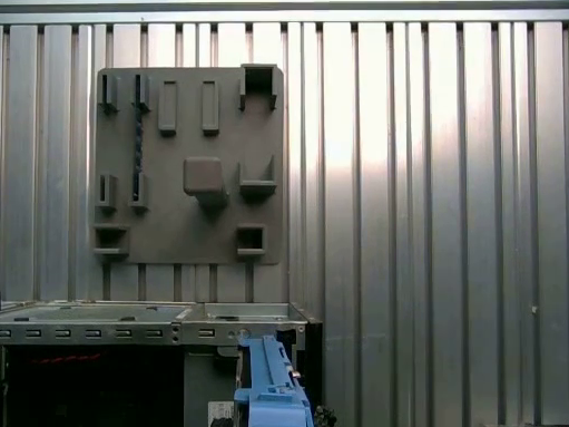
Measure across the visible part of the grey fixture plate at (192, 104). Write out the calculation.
Physical size ≈ 21.3 cm
Edges: (188, 68), (188, 262)
Size in the image = 262 - 68 = 194 px
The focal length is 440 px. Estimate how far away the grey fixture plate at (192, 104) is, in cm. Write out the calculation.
Distance from the camera = focal length · physical size / size in the image = 440 · 21.3 / 194 = 48.3 cm
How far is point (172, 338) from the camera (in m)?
0.318
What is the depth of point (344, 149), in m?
0.491
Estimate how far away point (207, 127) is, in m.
0.474
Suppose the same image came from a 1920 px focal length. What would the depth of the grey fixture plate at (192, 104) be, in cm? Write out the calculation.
Distance from the camera = focal length · physical size / size in the image = 1920 · 21.3 / 194 = 210.8 cm
